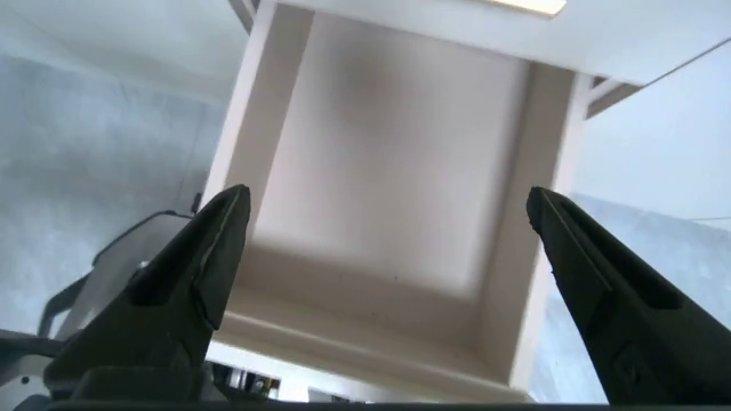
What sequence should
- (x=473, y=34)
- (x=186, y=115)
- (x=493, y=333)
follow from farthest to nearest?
1. (x=186, y=115)
2. (x=493, y=333)
3. (x=473, y=34)

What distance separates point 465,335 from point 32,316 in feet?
3.188

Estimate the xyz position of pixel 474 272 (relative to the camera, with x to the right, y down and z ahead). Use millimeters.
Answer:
(144, 90, 487)

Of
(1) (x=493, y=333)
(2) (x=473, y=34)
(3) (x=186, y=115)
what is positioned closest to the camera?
(2) (x=473, y=34)

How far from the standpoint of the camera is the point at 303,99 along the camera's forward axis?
51.5 cm

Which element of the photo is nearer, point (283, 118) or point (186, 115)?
point (283, 118)

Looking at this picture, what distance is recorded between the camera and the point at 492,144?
19.31 inches

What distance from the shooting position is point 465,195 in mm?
495

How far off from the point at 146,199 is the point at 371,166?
0.600 m

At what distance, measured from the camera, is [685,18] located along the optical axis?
23.4cm

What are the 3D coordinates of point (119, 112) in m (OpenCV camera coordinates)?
(-0.563, -0.209, 0.861)

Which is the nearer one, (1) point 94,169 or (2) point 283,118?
(2) point 283,118

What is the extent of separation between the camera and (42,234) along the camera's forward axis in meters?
0.855

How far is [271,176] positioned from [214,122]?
0.419 m

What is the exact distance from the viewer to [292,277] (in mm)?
502

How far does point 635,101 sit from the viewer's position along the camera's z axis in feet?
1.141

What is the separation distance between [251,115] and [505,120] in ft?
1.040

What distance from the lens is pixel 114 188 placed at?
848 mm

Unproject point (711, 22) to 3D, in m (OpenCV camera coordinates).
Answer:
(0.216, -0.112, 0.233)

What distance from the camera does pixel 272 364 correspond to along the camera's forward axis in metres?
0.325

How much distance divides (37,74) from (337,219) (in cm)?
88.4

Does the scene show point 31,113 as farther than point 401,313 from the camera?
Yes

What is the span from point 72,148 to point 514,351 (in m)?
0.998
